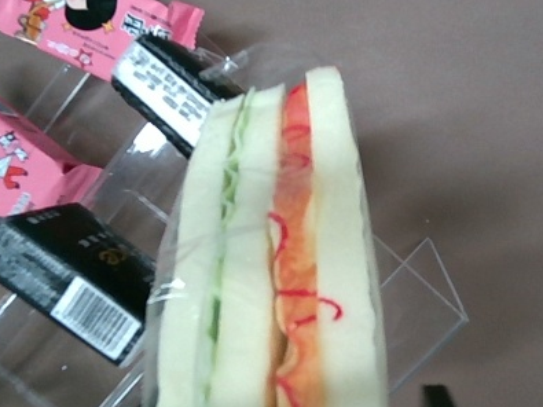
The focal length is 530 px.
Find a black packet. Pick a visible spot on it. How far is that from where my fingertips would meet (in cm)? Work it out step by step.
Where the fingertips would meet: pixel (304, 400), depth: about 15.5 cm
Black packet: pixel (58, 257), depth: about 21.0 cm
Forward = object depth - fingertip depth = 21.0 - 15.5 = 5.5 cm
Right of the fingertips: about -10.1 cm
Down from the fingertips: about -3.7 cm
Straight-line distance = sqrt(forward^2 + right^2 + down^2) = sqrt(5.5^2 + (-10.1)^2 + (-3.7)^2) = 12.1 cm
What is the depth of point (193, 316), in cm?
12.6
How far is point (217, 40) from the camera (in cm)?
33.4
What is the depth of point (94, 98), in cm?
34.6
